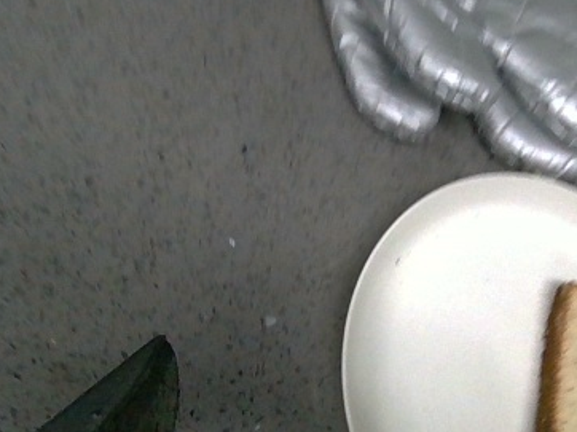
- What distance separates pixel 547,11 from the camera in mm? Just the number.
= 316
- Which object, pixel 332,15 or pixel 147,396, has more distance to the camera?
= pixel 332,15
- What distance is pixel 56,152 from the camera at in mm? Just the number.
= 269
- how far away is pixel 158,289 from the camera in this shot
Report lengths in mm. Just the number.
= 256
